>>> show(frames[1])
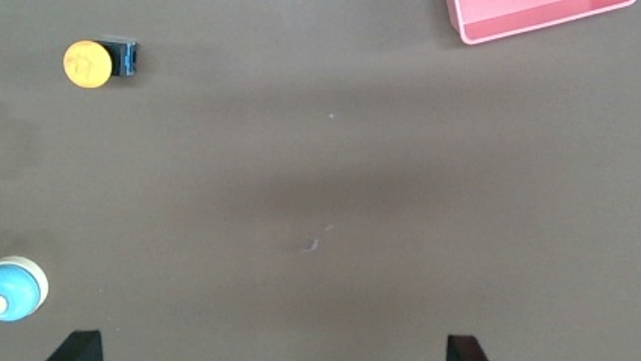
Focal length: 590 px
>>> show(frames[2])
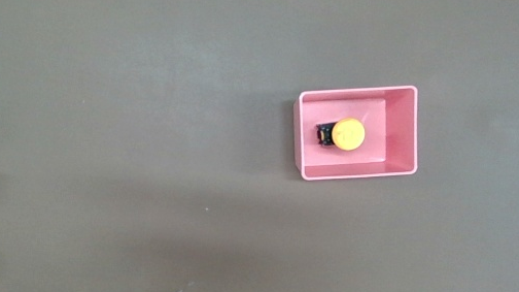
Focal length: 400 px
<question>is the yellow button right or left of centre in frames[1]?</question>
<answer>Left.</answer>
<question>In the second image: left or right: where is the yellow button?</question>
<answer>Right.</answer>
